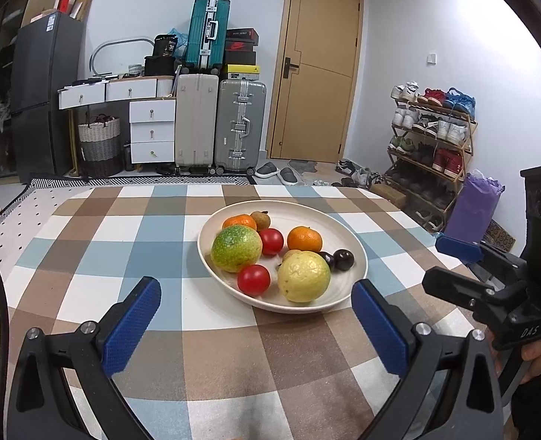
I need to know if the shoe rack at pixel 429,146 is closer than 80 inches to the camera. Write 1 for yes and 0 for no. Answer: 1
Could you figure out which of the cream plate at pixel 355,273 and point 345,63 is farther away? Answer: Point 345,63, it's more distant.
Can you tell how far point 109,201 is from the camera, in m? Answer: 0.354 metres from the camera.
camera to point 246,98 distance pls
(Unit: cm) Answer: About 153.4 centimetres.
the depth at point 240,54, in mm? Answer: It's 1468 millimetres away.
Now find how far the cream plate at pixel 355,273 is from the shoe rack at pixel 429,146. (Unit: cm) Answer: They're about 177.4 centimetres apart.
